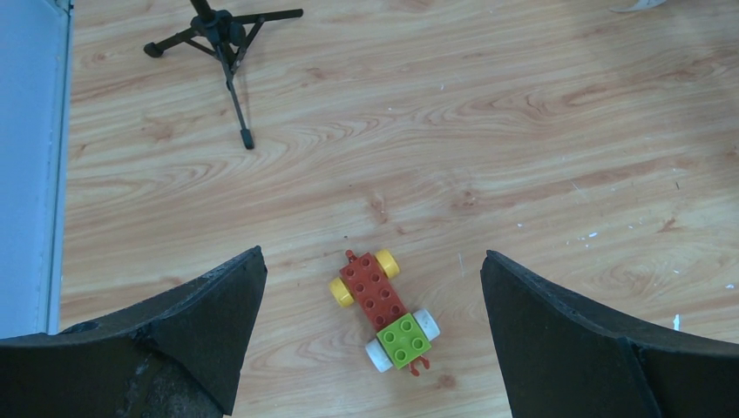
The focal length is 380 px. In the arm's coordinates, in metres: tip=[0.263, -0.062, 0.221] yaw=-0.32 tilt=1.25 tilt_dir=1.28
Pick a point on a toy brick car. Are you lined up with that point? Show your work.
Toy brick car: pixel (406, 331)
Where the gripper would land if lowered vertically: (386, 308)
Offset right in the picture ≈ 0.016 m
Offset up in the picture ≈ -0.020 m
Picture right, in the arm's axes = (cos(yaw), sin(yaw)) = (cos(-0.32), sin(-0.32)) = (0.949, -0.315)
Picture up, in the arm's axes = (-sin(yaw), cos(yaw)) = (0.315, 0.949)
Move = offset right · picture right + offset up · picture up = 0.016 · (0.949, -0.315) + (-0.020) · (0.315, 0.949) = (0.009, -0.024) m
Target = tip + move = (0.263, -0.062) + (0.009, -0.024) = (0.272, -0.086) m
Length of the move = √(0.009² + (-0.024)²) = 0.026 m
Lined up (within 0.02 m)? 0.026 ≥ 0.02, so no
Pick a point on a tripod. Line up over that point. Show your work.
Tripod: pixel (213, 25)
Where the gripper would land if lowered vertically: (386, 308)
Offset right in the picture ≈ -0.168 m
Offset up in the picture ≈ 0.261 m
Picture right, in the arm's axes = (cos(yaw), sin(yaw)) = (cos(-0.32), sin(-0.32)) = (0.949, -0.315)
Picture up, in the arm's axes = (-sin(yaw), cos(yaw)) = (0.315, 0.949)
Move = offset right · picture right + offset up · picture up = -0.168 · (0.949, -0.315) + 0.261 · (0.315, 0.949) = (-0.077, 0.301) m
Target = tip + move = (0.263, -0.062) + (-0.077, 0.301) = (0.186, 0.239) m
Length of the move = √((-0.077)² + 0.301²) = 0.311 m
Lined up before moving (within 0.02 m)? 0.311 ≥ 0.02, so no
